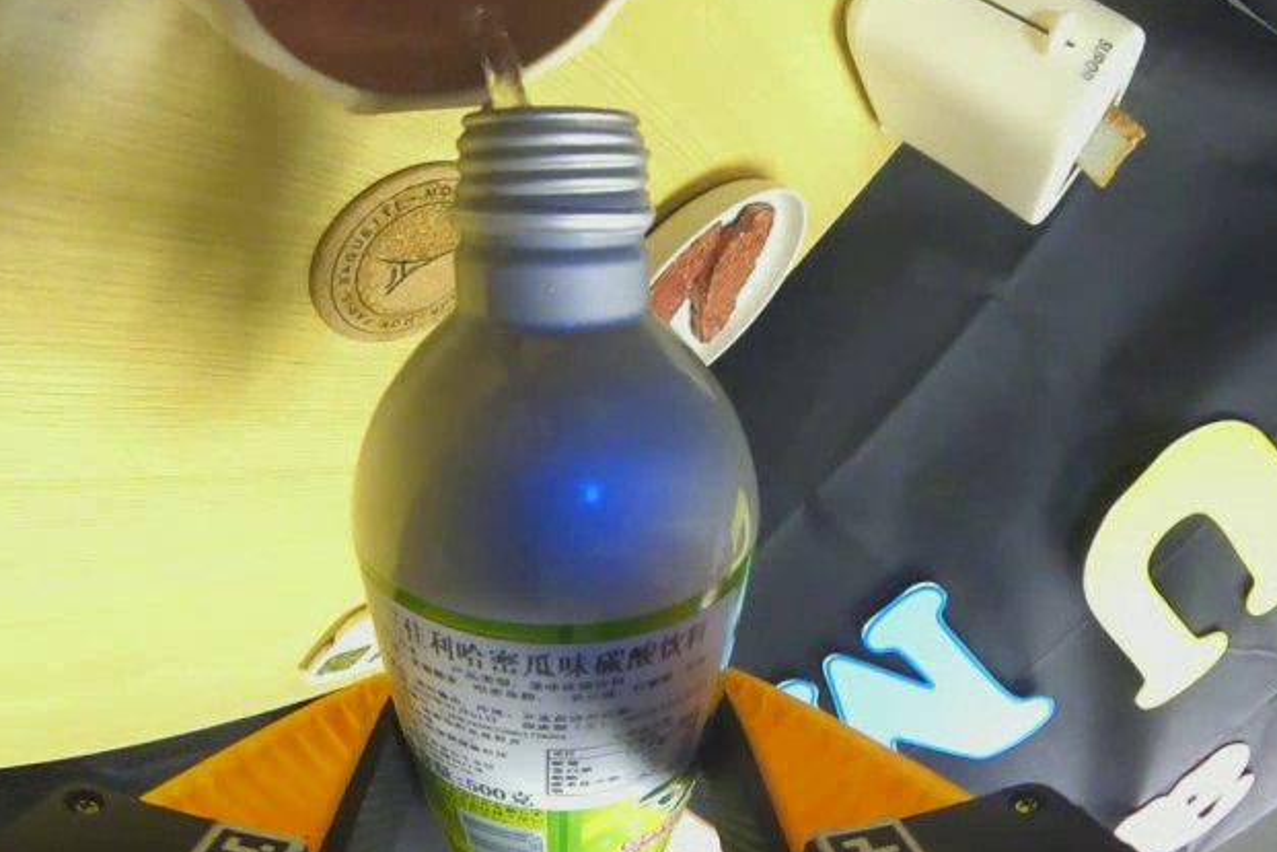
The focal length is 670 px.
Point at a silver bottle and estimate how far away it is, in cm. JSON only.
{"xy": [554, 462], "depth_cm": 7.8}
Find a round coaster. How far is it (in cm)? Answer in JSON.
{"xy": [381, 262], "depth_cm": 25.5}
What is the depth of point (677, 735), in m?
0.101
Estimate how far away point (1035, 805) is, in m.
0.062
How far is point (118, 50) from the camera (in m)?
0.129
